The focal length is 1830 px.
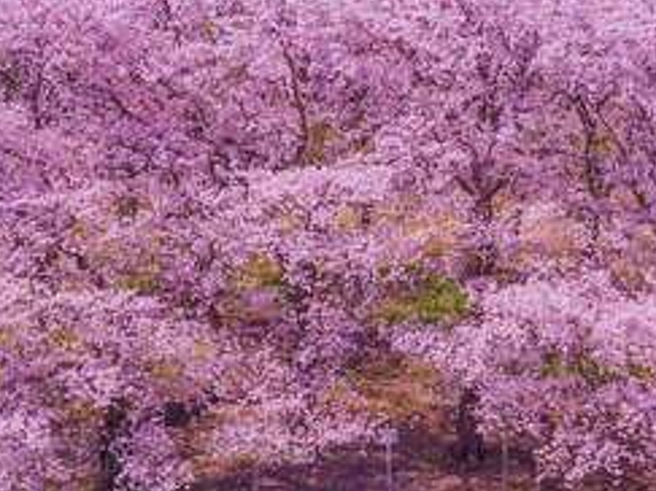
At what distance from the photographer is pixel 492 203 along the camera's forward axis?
1790 inches

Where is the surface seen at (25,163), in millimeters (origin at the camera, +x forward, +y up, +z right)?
(46456, 2067, -7634)

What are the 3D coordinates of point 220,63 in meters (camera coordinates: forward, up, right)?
(47.33, 4.66, -2.77)

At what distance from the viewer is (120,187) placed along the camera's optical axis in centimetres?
4529

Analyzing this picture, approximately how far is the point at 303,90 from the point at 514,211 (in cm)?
690

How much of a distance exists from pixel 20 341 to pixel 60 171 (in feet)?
15.9

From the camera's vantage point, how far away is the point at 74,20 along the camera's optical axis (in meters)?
46.6

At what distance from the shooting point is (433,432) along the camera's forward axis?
47314 mm

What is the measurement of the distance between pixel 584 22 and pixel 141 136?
11507mm

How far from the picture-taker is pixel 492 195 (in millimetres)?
44860

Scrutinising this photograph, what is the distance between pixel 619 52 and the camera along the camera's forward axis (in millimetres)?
44778

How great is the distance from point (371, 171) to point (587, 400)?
736 cm

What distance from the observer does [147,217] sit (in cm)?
4457

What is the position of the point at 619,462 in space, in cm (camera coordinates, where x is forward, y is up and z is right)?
(4463, -534, 718)

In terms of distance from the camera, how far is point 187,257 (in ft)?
146

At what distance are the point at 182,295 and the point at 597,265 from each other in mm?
10159

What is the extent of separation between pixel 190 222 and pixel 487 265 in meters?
7.30

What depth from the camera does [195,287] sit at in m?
44.6
